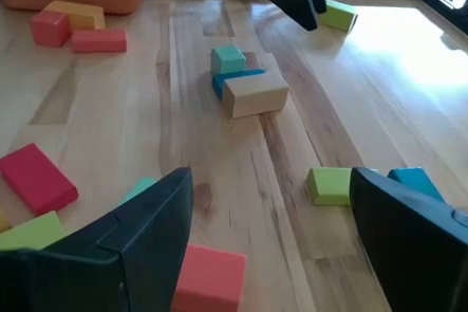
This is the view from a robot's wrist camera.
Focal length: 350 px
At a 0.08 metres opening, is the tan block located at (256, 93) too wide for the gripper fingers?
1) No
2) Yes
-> 1
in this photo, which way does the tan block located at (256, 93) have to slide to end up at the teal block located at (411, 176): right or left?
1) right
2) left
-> 1
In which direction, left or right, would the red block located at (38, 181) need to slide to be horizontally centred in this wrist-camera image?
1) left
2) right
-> 2
